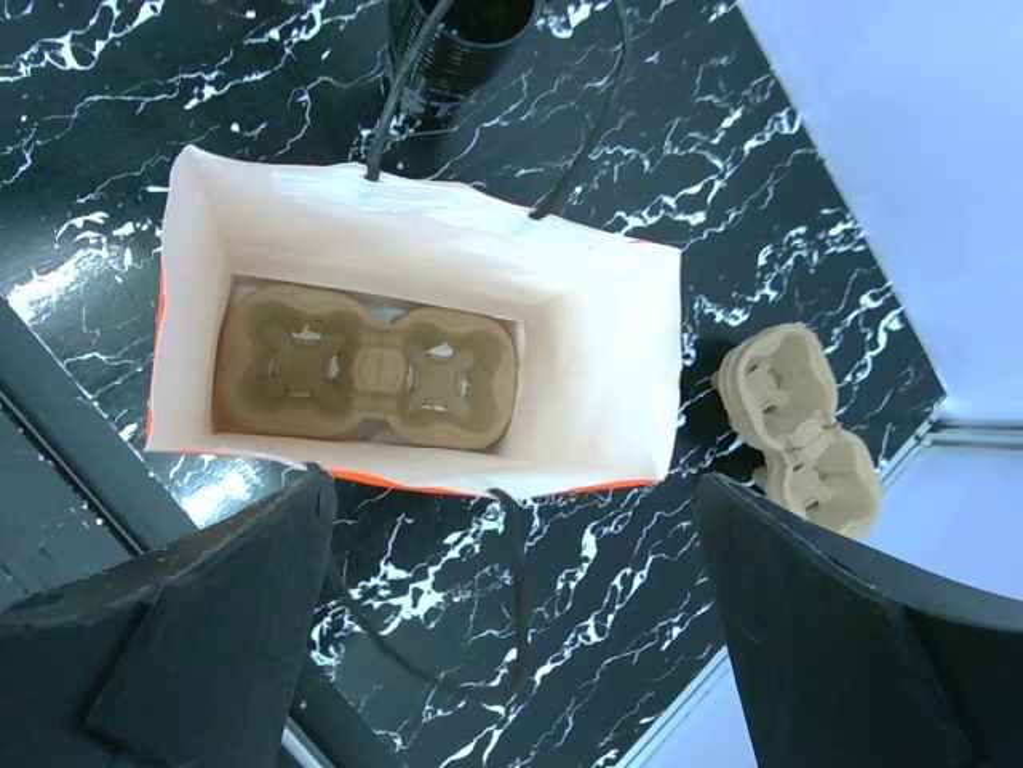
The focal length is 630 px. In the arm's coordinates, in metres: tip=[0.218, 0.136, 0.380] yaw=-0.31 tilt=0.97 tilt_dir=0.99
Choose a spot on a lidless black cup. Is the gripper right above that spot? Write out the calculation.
Lidless black cup: pixel (456, 48)
Going straight down, the gripper lands at: (353, 440)
Offset right in the image ≈ 0.049 m
Offset up in the image ≈ 0.248 m
Image right, in the arm's axes = (cos(yaw), sin(yaw)) = (cos(-0.31), sin(-0.31)) = (0.952, -0.305)
Image up, in the arm's axes = (-sin(yaw), cos(yaw)) = (0.305, 0.952)
Move = offset right × image right + offset up × image up = 0.049 × (0.952, -0.305) + 0.248 × (0.305, 0.952) = (0.122, 0.221) m
Goal = tip + move = (0.218, 0.136) + (0.122, 0.221) = (0.340, 0.357) m
Length of the move = √(0.122² + 0.221²) = 0.252 m
Lined up (within 0.02 m)? 0.252 ≥ 0.02, so no
